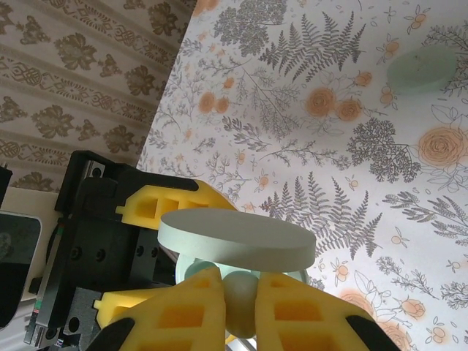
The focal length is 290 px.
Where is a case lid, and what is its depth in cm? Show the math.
Position in the image: (237, 238)
Edges: (160, 226), (314, 254)
Span in pixels = sqrt((314 - 160)^2 + (254 - 226)^2) = 157 px
Real span ≈ 5.3 cm
Depth = focal length * real span / span in pixels = 290 * 5.3 / 157 = 9.8 cm
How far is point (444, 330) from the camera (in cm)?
26.0
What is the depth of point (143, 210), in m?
0.138
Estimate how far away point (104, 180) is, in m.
0.140
